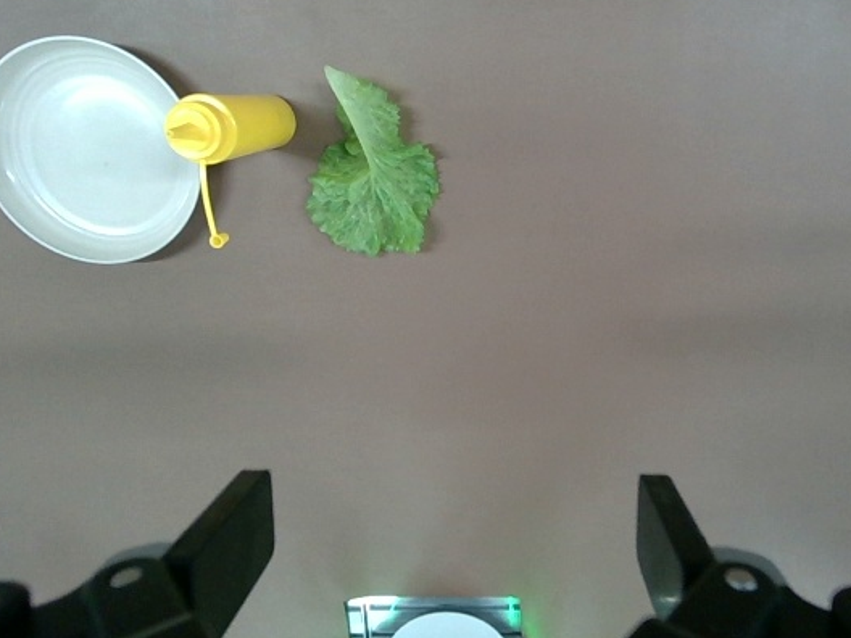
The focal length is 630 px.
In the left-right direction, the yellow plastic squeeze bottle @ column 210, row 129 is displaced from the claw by 18.0 centimeters to the left.
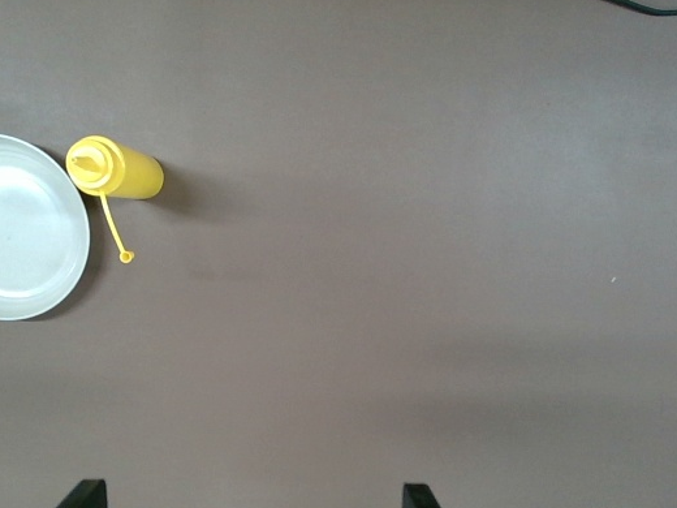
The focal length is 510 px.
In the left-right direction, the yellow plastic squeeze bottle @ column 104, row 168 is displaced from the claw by 13.8 centimeters to the left.
